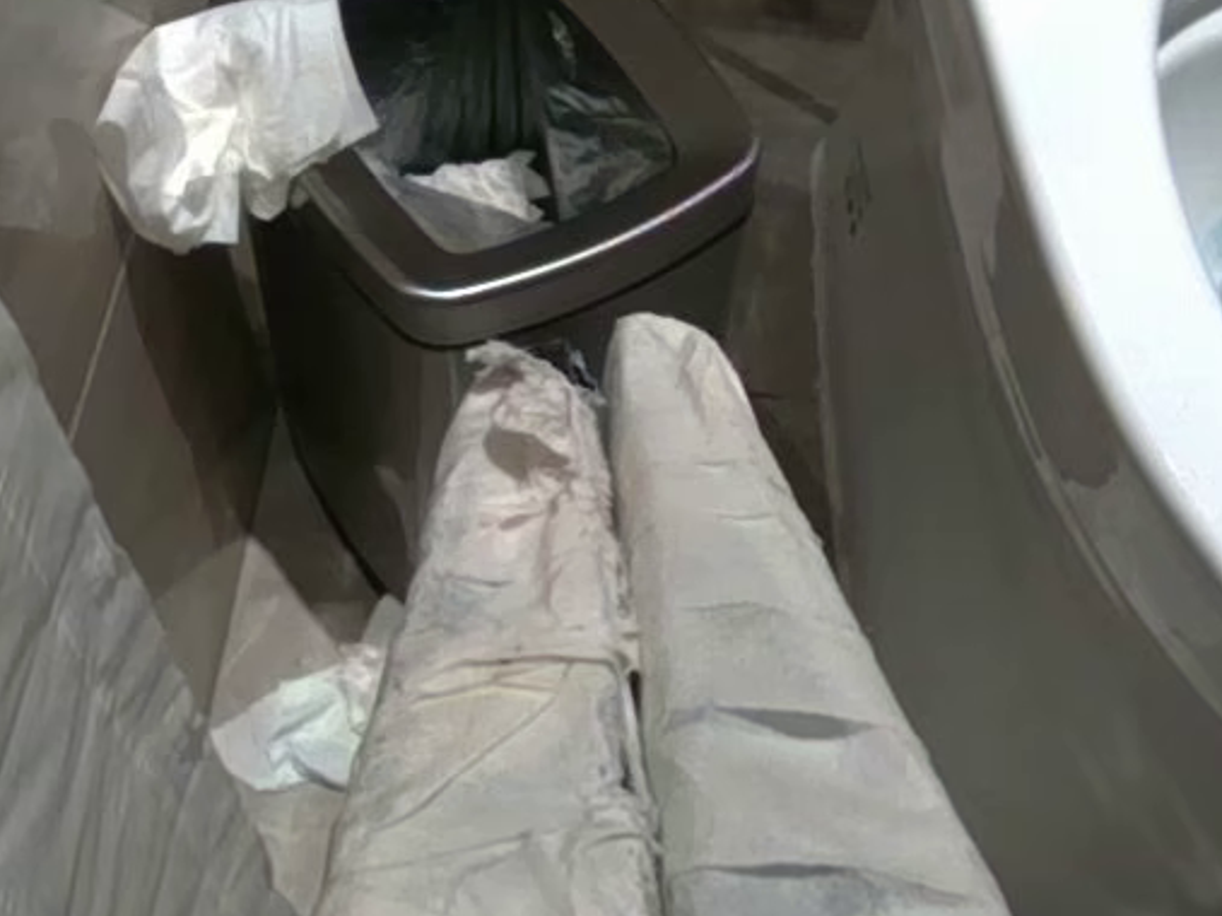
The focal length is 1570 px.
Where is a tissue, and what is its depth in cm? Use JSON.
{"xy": [235, 104], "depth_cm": 62.8}
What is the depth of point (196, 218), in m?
0.620
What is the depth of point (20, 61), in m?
0.512
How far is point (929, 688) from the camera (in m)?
0.785
